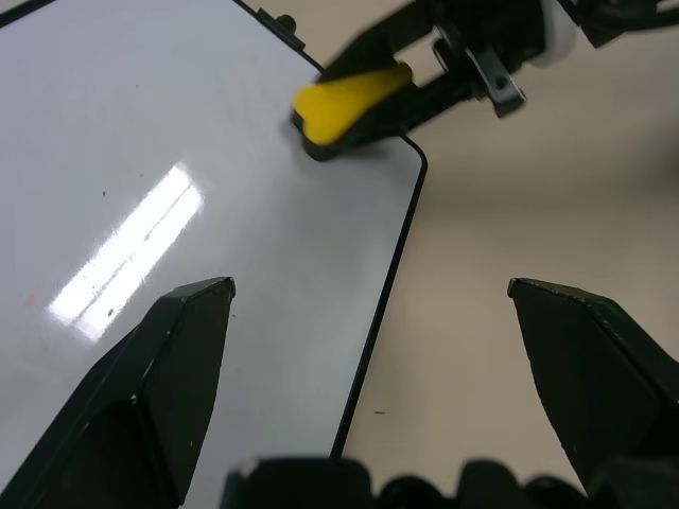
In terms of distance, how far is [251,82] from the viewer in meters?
0.22

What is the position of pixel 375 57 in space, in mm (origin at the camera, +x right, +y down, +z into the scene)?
(18, -100, 210)

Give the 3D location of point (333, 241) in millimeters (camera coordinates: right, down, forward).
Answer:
(-3, -8, 211)

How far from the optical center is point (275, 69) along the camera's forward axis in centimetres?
23.7

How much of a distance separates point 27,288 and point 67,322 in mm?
17

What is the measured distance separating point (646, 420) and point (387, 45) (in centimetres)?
19.7

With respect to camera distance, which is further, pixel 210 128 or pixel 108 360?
pixel 210 128

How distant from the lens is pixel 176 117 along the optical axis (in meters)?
0.19

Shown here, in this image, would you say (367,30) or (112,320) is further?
(367,30)

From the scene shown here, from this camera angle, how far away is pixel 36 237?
0.14 meters

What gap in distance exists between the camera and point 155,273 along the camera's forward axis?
160mm

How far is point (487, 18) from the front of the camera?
0.17 meters

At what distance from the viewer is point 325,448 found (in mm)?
170

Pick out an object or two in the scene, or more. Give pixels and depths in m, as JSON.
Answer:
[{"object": "eraser", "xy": [349, 104], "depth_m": 0.207}]

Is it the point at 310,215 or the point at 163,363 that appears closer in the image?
the point at 163,363

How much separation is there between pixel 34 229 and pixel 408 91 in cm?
16.4

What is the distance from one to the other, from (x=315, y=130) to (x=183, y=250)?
0.09 metres

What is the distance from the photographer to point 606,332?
0.07 metres
